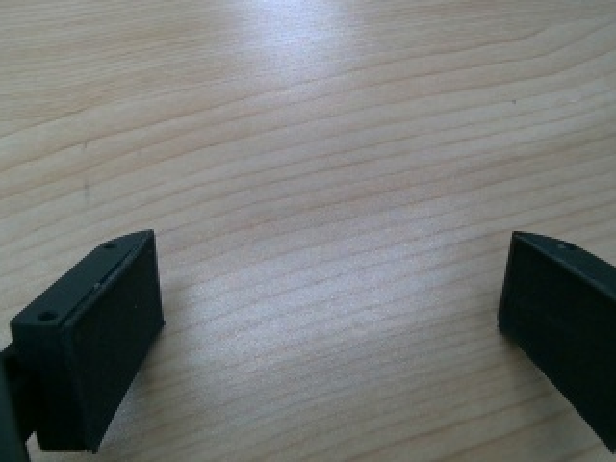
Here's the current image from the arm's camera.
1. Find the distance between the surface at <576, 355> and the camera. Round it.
~7 cm
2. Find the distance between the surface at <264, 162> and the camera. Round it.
~12 cm
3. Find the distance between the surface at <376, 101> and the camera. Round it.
~14 cm
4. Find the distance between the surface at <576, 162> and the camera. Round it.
~13 cm
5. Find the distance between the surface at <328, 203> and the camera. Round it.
~12 cm
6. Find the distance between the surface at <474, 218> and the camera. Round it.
~12 cm
